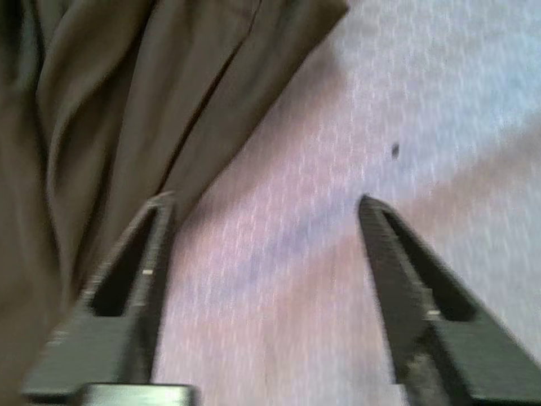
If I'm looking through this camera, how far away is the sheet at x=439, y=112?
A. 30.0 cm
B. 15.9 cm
B
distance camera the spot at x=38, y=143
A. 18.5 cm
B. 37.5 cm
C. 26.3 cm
A
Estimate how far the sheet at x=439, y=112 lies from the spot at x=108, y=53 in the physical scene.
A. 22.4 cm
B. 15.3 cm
B
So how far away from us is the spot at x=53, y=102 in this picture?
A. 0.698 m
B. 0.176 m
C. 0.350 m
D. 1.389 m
B
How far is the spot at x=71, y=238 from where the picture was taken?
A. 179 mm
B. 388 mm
A
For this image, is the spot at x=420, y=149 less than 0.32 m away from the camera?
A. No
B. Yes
B
